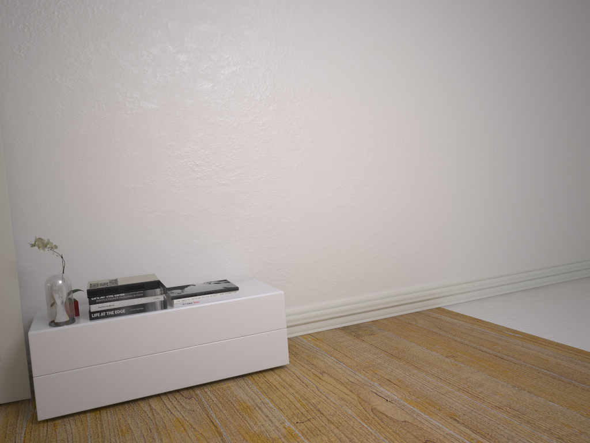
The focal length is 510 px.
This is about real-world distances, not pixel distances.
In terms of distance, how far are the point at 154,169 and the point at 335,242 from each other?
1253 millimetres

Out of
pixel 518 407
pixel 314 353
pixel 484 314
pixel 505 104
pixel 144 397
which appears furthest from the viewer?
pixel 505 104

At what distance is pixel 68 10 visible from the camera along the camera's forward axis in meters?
2.70

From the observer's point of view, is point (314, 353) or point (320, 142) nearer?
point (314, 353)

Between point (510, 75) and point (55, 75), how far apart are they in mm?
3221

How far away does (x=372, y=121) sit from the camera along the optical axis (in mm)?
3516

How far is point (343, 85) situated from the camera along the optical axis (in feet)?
11.2

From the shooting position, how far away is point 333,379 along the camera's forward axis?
101 inches

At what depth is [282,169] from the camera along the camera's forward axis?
128 inches

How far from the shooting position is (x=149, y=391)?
245 cm

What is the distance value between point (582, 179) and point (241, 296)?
130 inches

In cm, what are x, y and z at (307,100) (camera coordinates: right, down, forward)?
(-5, -78, 330)

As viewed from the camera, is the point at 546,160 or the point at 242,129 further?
the point at 546,160

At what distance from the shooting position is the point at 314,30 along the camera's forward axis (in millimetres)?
3305

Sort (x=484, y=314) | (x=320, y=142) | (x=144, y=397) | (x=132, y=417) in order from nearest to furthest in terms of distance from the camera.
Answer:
1. (x=132, y=417)
2. (x=144, y=397)
3. (x=320, y=142)
4. (x=484, y=314)

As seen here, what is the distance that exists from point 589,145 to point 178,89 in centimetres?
351

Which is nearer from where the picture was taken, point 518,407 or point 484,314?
point 518,407

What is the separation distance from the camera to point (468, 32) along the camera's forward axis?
383 centimetres

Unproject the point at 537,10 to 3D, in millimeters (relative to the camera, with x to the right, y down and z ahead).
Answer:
(1797, -1706, 4125)

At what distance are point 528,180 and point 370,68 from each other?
1.68 metres

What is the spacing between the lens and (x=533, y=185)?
4.18 meters

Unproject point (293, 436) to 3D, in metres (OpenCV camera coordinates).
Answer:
(-0.09, 0.84, 2.01)

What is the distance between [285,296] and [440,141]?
5.31 ft
